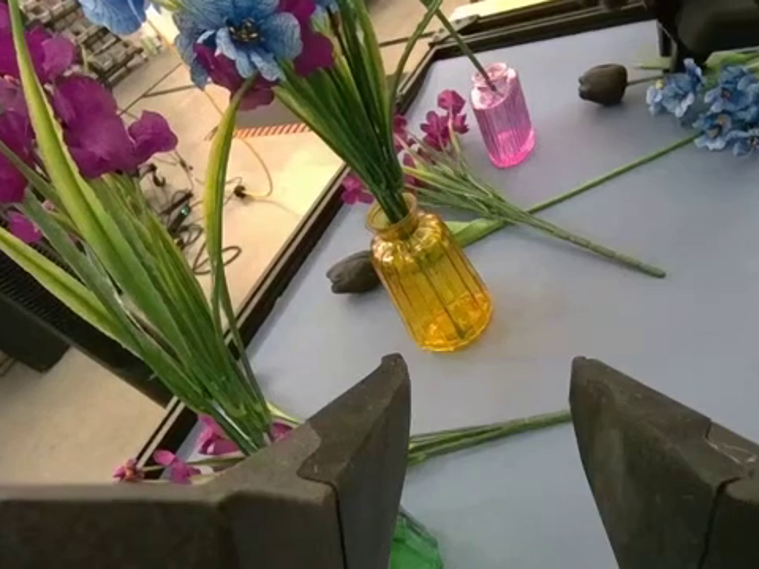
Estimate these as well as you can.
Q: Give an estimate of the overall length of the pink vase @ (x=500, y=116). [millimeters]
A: 93 mm
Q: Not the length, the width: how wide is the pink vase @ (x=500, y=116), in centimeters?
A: 4.9 cm
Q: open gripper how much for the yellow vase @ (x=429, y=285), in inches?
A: 2.2 in
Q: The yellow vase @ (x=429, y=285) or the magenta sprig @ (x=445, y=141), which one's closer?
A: the yellow vase
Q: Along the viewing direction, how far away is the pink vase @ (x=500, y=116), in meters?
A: 0.461 m
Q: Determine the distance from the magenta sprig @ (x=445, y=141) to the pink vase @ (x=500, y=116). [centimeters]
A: 7.8 cm
